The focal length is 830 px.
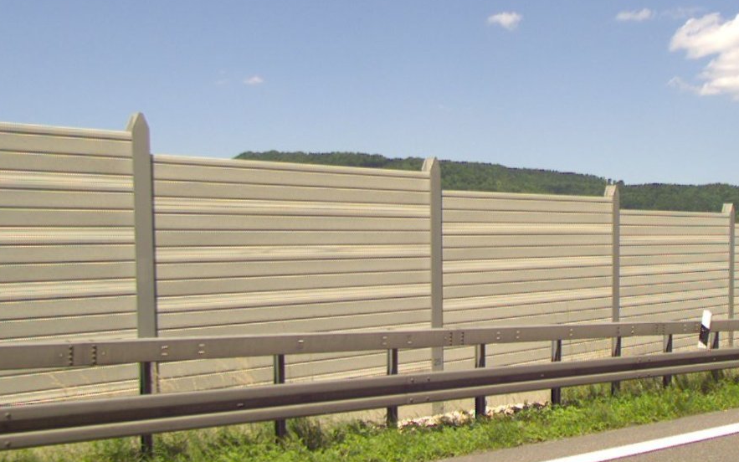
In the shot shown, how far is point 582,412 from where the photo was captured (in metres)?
9.50

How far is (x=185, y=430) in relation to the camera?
770cm

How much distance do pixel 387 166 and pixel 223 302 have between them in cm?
280

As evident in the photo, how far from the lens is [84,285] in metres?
8.35

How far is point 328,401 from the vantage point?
7739 millimetres

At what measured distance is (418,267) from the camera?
10903mm

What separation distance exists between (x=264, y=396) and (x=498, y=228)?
543cm

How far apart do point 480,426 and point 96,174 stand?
4.63m

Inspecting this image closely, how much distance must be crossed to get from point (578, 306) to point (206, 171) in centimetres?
654

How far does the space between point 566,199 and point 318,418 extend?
6.09 metres

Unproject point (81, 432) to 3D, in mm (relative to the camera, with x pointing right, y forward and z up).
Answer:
(-2176, 6404, -1478)

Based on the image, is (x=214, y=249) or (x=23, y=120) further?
(x=214, y=249)

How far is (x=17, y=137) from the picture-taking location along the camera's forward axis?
8022 millimetres

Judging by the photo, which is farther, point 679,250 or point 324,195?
point 679,250

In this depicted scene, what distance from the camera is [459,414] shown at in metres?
9.56

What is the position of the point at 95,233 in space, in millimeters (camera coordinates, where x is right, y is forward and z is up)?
(-2682, 8445, -32)

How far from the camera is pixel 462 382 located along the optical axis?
881 cm

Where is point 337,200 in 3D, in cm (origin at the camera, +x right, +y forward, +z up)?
(-37, 1015, 34)

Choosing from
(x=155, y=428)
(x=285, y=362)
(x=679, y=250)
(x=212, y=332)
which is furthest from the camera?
(x=679, y=250)

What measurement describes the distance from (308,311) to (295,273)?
1.57 feet

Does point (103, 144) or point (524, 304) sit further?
point (524, 304)

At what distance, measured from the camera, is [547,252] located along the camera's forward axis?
12.5m

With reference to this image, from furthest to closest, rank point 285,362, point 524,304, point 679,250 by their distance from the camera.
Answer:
point 679,250 > point 524,304 > point 285,362
